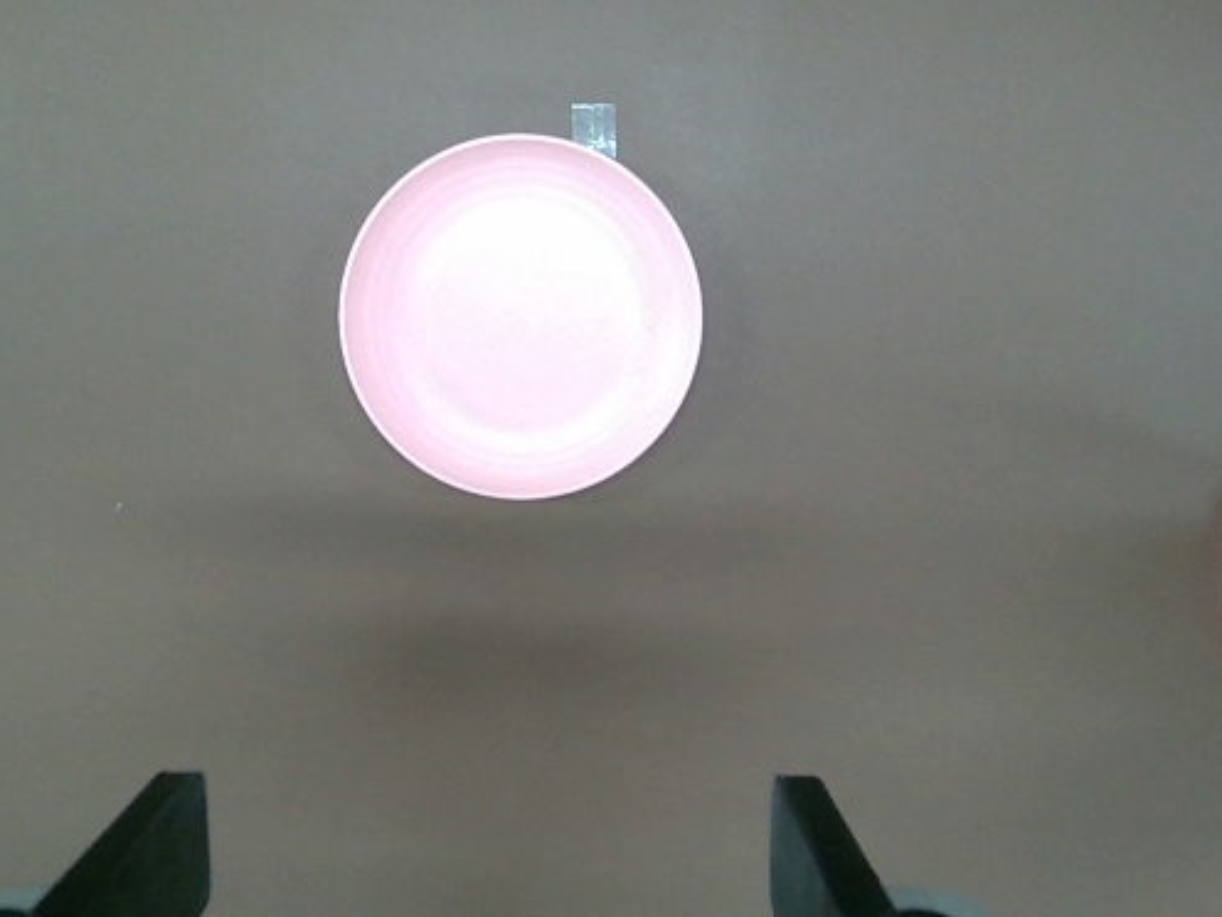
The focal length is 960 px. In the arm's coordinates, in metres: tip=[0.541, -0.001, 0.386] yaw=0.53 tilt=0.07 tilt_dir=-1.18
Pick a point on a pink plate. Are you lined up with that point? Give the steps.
Pink plate: pixel (521, 282)
Going straight down, the gripper lands at: (540, 436)
Gap right in the picture ≈ -0.009 m
Gap up in the picture ≈ 0.087 m
Picture right, in the arm's axes = (cos(yaw), sin(yaw)) = (cos(0.53), sin(0.53)) = (0.863, 0.506)
Picture up, in the arm's axes = (-sin(yaw), cos(yaw)) = (-0.506, 0.863)
Move = gap right × picture right + gap up × picture up = -0.009 × (0.863, 0.506) + 0.087 × (-0.506, 0.863) = (-0.052, 0.071) m
Target = tip + move = (0.541, -0.001) + (-0.052, 0.071) = (0.489, 0.070) m
Length of the move = √((-0.052)² + 0.071²) = 0.088 m
Lined up (within 0.02 m)? 0.088 ≥ 0.02, so no
